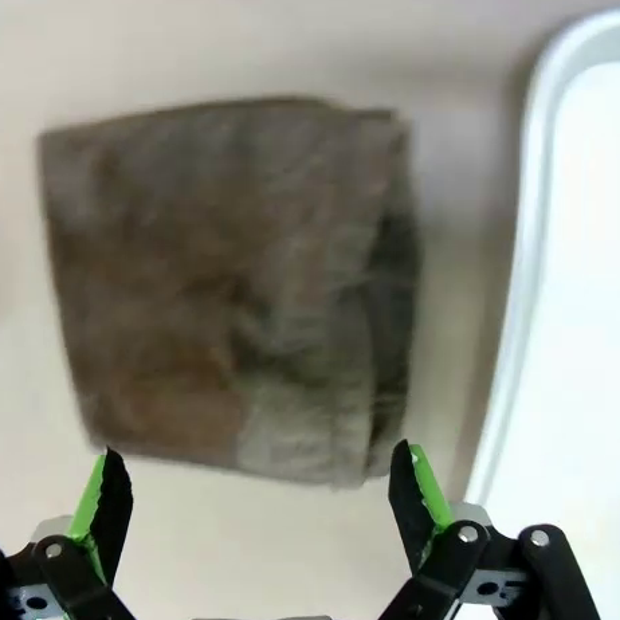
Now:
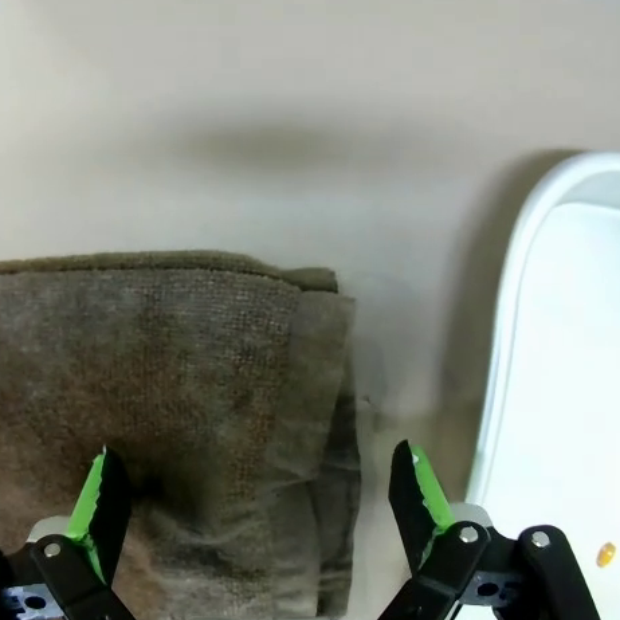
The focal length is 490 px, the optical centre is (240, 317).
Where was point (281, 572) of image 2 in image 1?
[340, 384]
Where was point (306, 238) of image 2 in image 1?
[369, 86]
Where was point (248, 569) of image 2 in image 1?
[312, 378]
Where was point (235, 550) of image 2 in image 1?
[301, 359]
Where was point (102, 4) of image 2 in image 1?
out of view
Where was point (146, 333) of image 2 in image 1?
[236, 161]
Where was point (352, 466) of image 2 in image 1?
[408, 287]
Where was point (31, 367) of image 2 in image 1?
[147, 194]
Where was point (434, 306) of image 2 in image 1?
[485, 149]
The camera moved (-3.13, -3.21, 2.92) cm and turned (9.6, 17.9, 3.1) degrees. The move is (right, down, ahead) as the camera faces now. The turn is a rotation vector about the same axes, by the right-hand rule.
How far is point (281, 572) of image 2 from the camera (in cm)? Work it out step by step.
Same point in image 1: (340, 384)
Lens distortion: too large to triangulate
Estimated depth ≈ 15.6 cm
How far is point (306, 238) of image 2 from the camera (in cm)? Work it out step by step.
Same point in image 1: (369, 86)
Lens distortion: too large to triangulate
Estimated depth ≈ 15.0 cm
